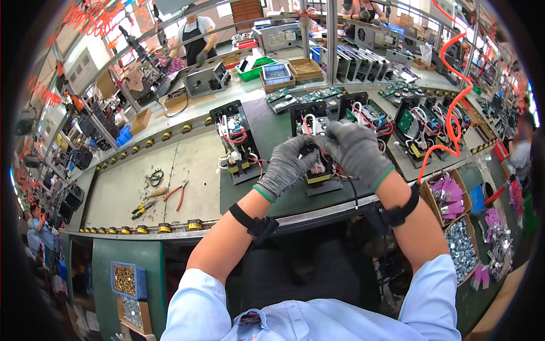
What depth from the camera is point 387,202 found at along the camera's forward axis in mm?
255

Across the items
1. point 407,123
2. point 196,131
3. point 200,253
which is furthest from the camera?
point 196,131

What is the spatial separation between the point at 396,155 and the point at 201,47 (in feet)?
5.84

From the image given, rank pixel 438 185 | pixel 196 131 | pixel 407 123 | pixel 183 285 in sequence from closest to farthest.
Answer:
pixel 183 285 < pixel 438 185 < pixel 407 123 < pixel 196 131

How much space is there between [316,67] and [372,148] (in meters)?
0.80

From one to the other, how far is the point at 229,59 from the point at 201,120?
970mm

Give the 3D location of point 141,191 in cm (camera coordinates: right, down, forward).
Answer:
(-72.9, 10.6, 70.7)

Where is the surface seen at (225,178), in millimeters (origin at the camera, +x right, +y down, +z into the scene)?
(-182, 24, 577)

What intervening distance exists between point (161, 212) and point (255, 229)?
0.56 metres

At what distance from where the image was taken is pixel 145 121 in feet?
3.06

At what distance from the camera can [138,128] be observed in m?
0.94

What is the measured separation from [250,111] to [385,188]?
26.03 inches

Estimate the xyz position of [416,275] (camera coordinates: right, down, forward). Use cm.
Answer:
(25.1, 19.0, 19.8)

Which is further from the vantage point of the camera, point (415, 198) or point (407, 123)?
point (407, 123)

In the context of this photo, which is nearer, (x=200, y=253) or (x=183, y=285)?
(x=183, y=285)

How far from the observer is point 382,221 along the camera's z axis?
284 millimetres

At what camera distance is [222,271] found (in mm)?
279

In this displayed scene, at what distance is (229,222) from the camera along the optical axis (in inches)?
12.08

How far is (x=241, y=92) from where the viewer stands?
89.5cm

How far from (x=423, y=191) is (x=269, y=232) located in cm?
50.0

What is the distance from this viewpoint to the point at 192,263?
0.27 metres

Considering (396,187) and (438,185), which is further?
(438,185)

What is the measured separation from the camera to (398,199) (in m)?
0.24
